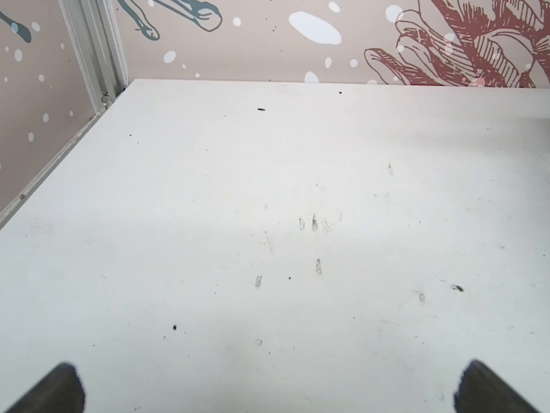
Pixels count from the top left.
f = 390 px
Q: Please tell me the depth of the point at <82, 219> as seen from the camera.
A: Roughly 297 millimetres.
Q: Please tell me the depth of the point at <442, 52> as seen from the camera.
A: Roughly 443 millimetres.
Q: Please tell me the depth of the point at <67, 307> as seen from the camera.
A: Roughly 243 millimetres.
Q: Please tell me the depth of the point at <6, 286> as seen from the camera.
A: Roughly 256 millimetres.
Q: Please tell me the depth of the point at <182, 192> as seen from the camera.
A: Roughly 314 millimetres.
